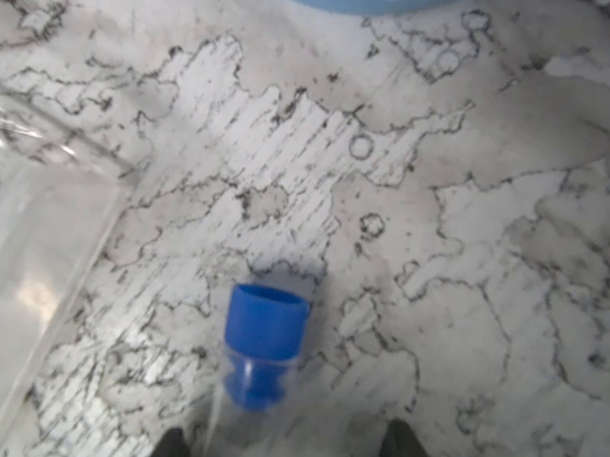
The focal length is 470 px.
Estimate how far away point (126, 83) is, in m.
0.10
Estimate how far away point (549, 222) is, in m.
0.10
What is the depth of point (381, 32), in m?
0.10
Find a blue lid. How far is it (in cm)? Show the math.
Position in the image: (269, 314)
Endpoints: (226, 342), (297, 356)
Apparent size = √((297 − 226)² + (356 − 342)²) = 72 px
Physical size ≈ 1.4 cm
Depth = focal length × physical size / apparent size = 470 × 1.4 / 72 = 9.1 cm
